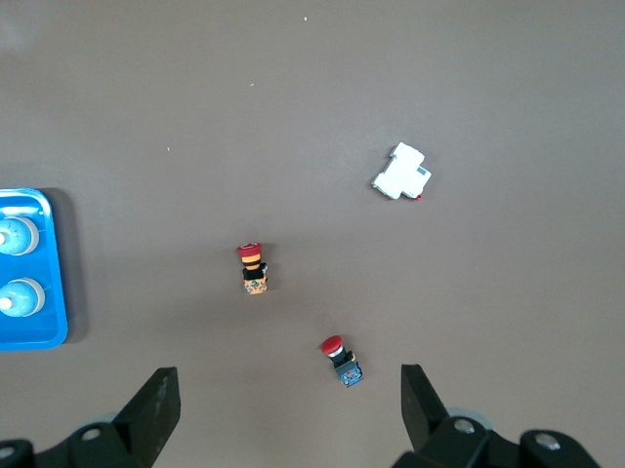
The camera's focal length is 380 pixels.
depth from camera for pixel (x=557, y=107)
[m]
Pixel (x=557, y=107) sits about 0.578 meters away.

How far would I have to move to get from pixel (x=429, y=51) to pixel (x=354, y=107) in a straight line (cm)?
Roughly 14.1 centimeters.

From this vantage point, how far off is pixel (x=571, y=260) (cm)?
Around 60.7 centimeters.

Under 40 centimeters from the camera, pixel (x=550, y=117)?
No.

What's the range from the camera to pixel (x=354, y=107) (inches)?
It's roughly 23.1 inches from the lens.

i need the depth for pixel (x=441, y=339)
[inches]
24.8 inches or so.

